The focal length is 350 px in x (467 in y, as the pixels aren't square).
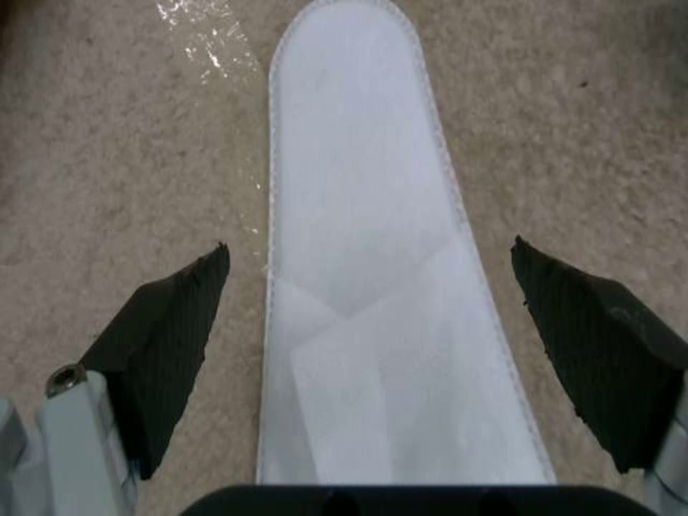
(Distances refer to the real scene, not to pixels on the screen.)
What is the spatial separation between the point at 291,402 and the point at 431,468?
0.056m

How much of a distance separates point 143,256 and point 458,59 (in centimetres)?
17.9

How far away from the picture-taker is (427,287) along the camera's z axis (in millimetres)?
144

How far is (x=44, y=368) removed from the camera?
16.2 cm

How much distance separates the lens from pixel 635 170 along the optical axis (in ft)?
0.513

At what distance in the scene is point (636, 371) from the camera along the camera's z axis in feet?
0.247

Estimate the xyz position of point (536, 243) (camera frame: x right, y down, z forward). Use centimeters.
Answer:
(8.4, -0.5, 15.3)

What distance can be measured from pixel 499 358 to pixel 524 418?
0.018 metres

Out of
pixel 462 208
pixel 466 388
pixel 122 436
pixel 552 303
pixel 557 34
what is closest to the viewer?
pixel 122 436

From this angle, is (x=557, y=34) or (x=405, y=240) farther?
(x=557, y=34)

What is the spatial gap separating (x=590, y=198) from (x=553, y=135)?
0.094 feet

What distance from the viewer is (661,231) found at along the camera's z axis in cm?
14.7

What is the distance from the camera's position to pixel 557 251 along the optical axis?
0.493 feet

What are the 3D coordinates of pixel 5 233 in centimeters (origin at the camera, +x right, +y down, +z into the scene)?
(-18.2, -1.0, 18.7)

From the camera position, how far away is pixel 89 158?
0.196 meters

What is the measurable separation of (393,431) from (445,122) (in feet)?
0.373

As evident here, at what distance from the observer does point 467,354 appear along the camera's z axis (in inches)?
5.44

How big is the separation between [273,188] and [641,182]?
168 millimetres

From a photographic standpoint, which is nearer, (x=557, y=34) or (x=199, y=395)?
(x=199, y=395)

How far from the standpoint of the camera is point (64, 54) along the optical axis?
0.734ft

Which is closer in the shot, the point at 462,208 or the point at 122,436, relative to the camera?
the point at 122,436

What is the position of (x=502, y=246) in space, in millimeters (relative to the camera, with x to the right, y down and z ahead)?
(69, -4, 154)

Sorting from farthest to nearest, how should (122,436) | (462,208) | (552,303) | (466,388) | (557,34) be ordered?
(557,34) > (462,208) > (466,388) > (552,303) > (122,436)
